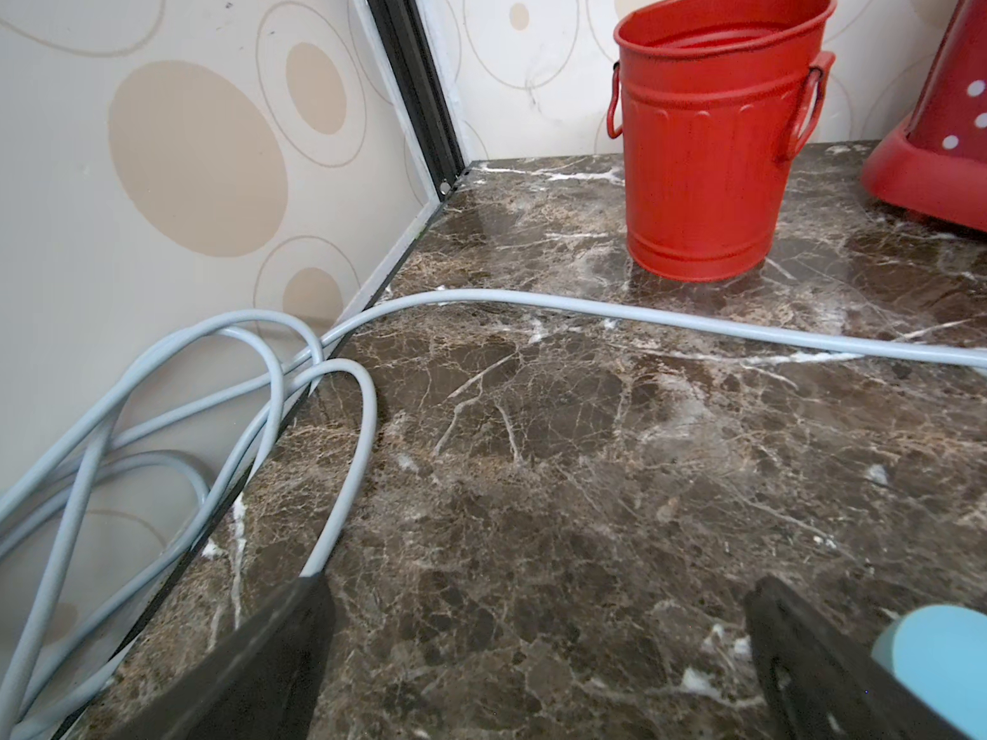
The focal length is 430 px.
**Gripper needs to go left or right to reach the blue case at <981, 677>? Reply in plain English.**
For the blue case at <981, 677>, it's right.

